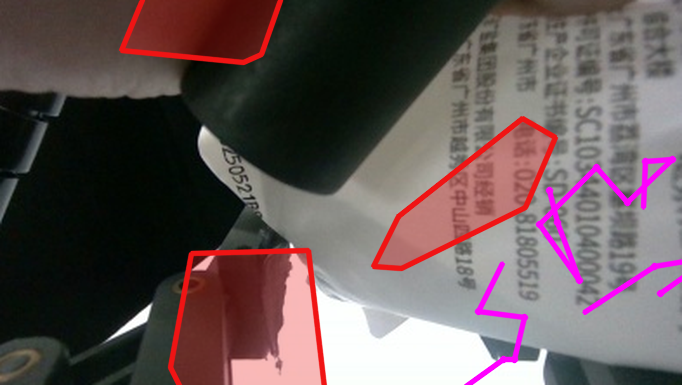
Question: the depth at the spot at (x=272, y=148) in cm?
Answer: about 5.0 cm

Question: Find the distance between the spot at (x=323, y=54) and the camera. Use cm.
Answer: about 4.6 cm

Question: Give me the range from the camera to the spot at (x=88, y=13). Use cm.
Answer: about 4.0 cm

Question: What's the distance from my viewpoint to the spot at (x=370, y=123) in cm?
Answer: about 5.2 cm

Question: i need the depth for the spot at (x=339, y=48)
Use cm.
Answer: about 4.6 cm

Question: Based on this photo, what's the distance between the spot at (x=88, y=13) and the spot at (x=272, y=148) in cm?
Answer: about 2.5 cm

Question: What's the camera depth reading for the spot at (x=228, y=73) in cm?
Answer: about 4.9 cm

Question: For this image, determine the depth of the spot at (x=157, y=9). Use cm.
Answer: about 4.3 cm

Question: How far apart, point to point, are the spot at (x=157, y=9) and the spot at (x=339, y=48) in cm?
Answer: about 2.1 cm

